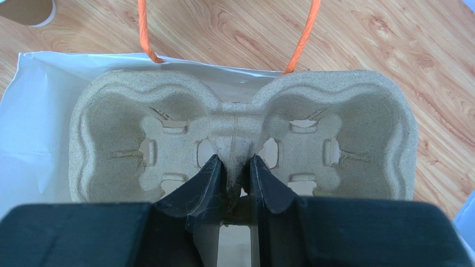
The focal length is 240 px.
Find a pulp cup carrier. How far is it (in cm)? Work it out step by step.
Location: (111, 111)
Opposite edges: (69, 136), (416, 136)
Apparent size = 416 − 69 = 347 px
Actual size ≈ 20.5 cm
Distance = focal length × actual size / apparent size = 240 × 20.5 / 347 = 14.2 cm
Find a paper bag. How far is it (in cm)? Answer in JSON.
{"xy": [33, 111], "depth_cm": 31.8}
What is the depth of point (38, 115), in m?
0.320
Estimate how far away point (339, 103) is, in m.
0.138
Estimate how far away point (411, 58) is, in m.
0.449
